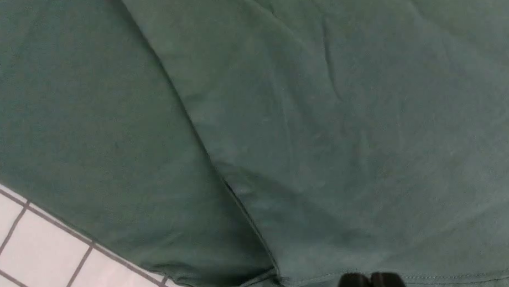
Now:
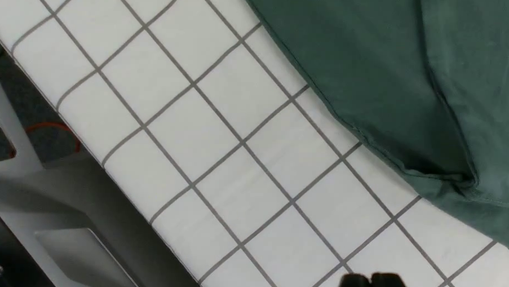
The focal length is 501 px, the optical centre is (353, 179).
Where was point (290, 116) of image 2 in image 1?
[97, 262]
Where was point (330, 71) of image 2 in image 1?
[120, 203]
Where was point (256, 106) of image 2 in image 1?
[59, 265]
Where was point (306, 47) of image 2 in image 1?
[89, 189]
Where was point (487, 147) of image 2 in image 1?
[286, 225]
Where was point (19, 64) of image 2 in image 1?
out of view
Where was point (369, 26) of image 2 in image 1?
[144, 145]
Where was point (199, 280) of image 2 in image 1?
out of view
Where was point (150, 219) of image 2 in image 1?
out of view
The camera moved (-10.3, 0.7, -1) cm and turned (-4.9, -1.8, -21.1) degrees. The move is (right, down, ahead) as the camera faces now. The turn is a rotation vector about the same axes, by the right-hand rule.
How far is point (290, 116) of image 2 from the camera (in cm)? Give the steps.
Same point in image 1: (97, 262)
Lens distortion: small
Corrected for the turn = (97, 262) rotated by (4.9, 1.8, 21.1) degrees = (112, 126)
Disparity in x = 112 - 290 = -178 px
Pixels from centre = 112 - 353 = -241 px
Depth = (focal length · move right - pixels from centre · move ahead) / disparity = (501 · (-10.3) - (-241) · (-1)) / (-178) = (-5160.3 - 241) / (-178) = -5401.3 / (-178) = 30.3 cm
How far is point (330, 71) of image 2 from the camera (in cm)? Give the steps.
Same point in image 1: (120, 203)
Lens distortion: small
Corrected for the turn = (120, 203) rotated by (4.9, 1.8, 21.1) degrees = (152, 79)
Disparity in x = 152 - 330 = -178 px
Pixels from centre = 152 - 353 = -201 px
Depth = (focal length · move right - pixels from centre · move ahead) / disparity = (501 · (-10.3) - (-201) · (-1)) / (-178) = (-5160.3 - 201) / (-178) = -5361.3 / (-178) = 30.1 cm
